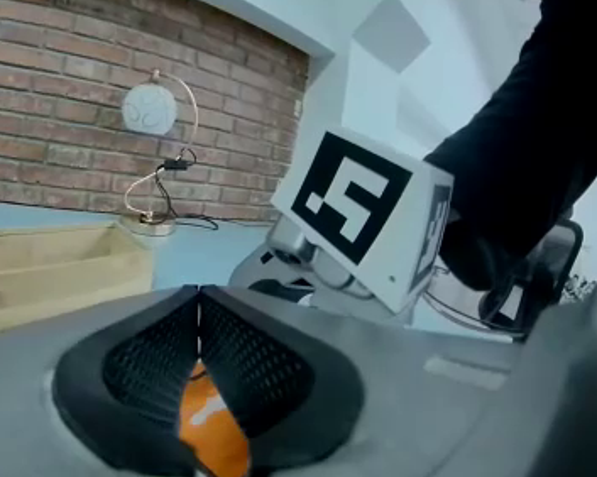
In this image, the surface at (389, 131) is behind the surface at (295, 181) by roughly 943mm.
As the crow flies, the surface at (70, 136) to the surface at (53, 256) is 380mm.
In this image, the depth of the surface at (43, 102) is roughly 334mm.
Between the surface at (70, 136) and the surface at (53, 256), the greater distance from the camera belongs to the surface at (70, 136).
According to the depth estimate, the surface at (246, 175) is 873mm from the camera.
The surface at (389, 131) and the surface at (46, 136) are 1263mm apart.
